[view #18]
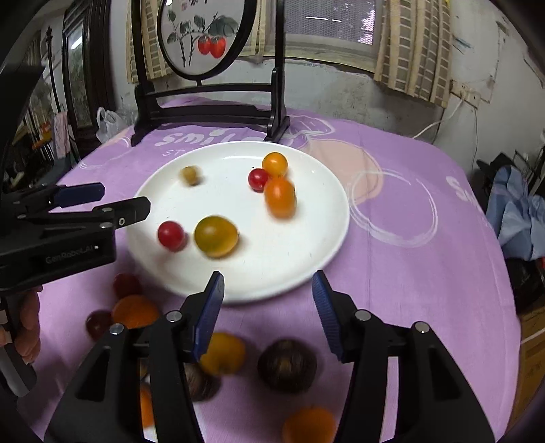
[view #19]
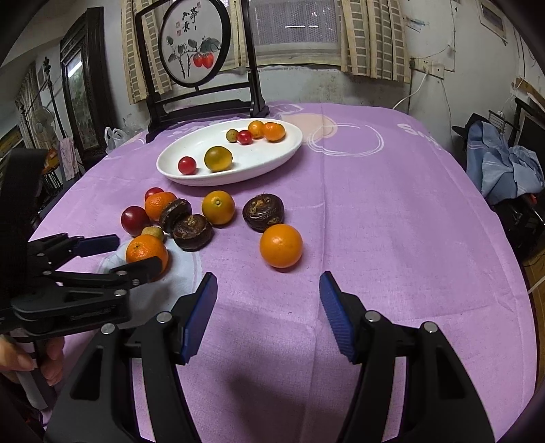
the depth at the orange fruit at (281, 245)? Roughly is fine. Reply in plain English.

Around 17 centimetres.

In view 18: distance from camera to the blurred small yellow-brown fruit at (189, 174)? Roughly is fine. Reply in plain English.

Looks like 27 centimetres.

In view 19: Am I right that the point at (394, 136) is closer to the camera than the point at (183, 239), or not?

no

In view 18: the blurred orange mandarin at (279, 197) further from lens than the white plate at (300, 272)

yes

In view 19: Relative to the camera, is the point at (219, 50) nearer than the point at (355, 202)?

no

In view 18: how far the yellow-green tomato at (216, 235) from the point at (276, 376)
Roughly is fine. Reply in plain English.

Just about 13 centimetres.

